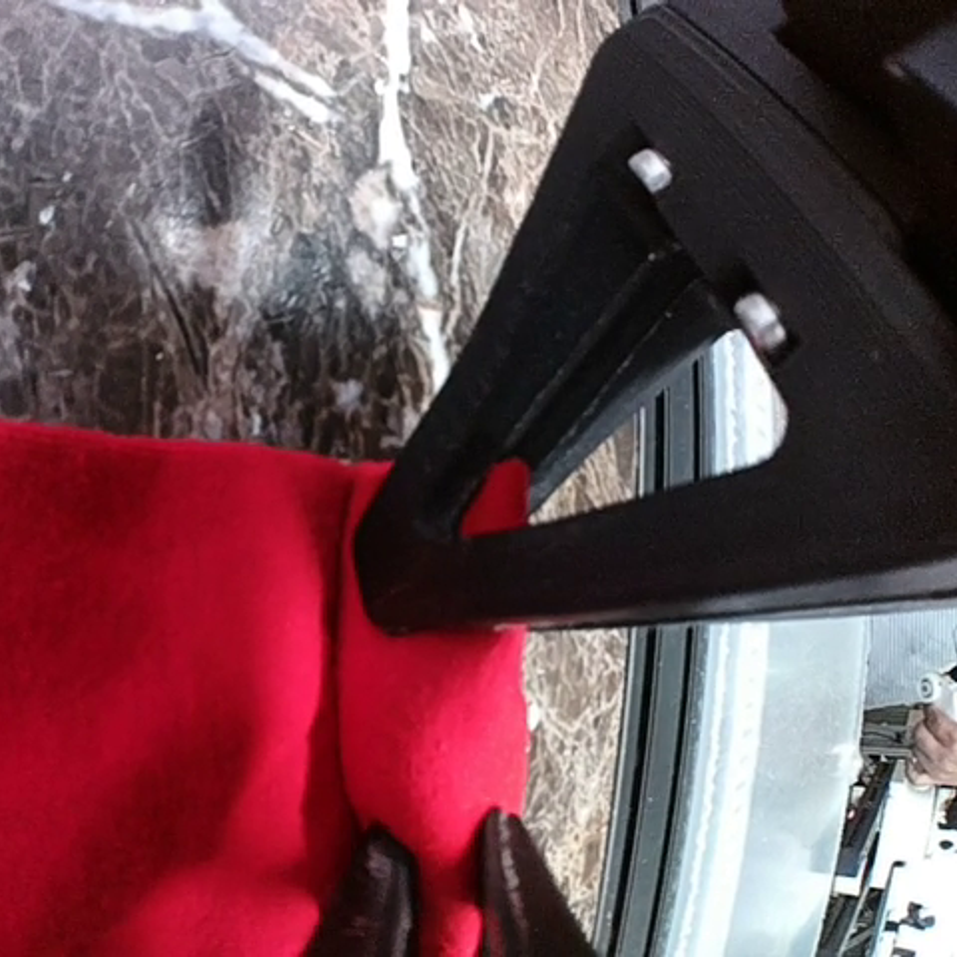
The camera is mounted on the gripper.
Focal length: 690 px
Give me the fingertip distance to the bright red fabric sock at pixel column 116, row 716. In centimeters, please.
5.0cm, roughly.
